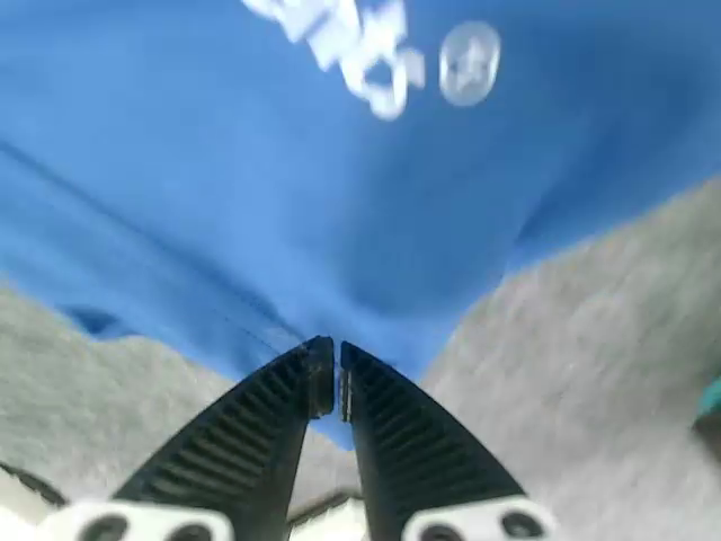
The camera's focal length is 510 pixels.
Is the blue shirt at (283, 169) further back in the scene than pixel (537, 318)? no
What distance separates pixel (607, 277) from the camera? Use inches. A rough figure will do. 7 in
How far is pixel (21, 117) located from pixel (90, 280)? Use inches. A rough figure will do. 2 in
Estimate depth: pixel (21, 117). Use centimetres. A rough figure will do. 14 cm
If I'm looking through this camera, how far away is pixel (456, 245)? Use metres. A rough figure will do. 0.15 m
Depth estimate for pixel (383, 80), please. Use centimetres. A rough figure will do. 13 cm
